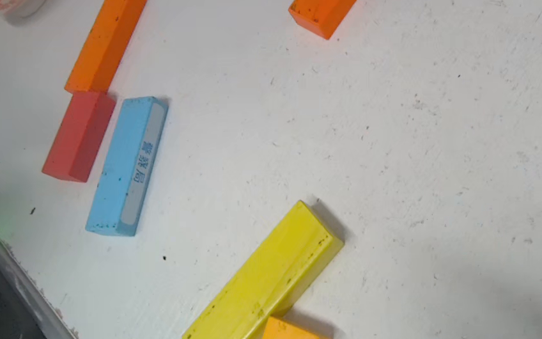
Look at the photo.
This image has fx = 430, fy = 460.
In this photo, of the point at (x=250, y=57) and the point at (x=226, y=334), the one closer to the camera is the point at (x=226, y=334).
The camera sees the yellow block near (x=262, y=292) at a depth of 20.7 cm.
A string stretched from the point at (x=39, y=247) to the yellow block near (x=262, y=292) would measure 18.1 cm.
